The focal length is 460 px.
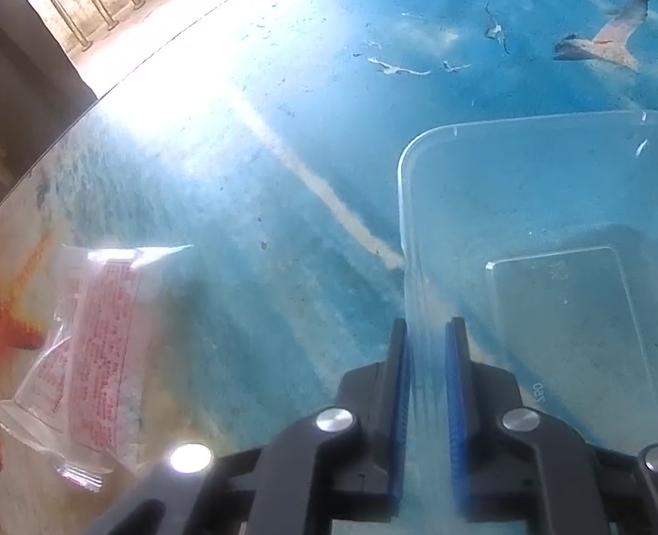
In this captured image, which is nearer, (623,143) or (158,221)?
(623,143)

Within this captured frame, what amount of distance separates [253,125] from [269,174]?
43 mm

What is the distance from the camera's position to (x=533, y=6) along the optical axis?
0.749 ft

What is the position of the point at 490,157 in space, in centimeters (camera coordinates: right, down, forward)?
(6.9, -4.7, 18.7)

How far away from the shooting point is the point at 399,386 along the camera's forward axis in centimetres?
9.3

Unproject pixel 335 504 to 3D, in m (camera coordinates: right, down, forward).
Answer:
(-0.001, 0.040, 0.071)

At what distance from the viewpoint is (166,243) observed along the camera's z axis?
0.242m

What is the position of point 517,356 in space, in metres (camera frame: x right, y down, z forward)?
(0.066, 0.033, 0.155)

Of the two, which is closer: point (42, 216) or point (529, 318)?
point (529, 318)

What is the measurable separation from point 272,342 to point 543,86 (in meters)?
0.178

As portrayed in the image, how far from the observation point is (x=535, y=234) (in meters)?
0.170

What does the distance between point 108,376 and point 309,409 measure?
10.4 centimetres

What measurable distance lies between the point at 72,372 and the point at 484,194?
22.1 centimetres

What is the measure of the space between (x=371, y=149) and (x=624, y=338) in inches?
5.64

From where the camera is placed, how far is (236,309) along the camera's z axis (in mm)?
207

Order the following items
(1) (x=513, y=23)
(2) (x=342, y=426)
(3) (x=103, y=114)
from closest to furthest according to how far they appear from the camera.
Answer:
(2) (x=342, y=426), (1) (x=513, y=23), (3) (x=103, y=114)

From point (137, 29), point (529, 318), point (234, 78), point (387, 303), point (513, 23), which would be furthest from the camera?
point (137, 29)

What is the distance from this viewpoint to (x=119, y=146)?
1.002 ft

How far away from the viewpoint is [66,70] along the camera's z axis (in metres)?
0.716

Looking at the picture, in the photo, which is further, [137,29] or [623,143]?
[137,29]

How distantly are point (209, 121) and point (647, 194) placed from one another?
0.813 ft

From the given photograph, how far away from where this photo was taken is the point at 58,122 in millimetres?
821

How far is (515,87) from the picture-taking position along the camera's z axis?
0.205 metres
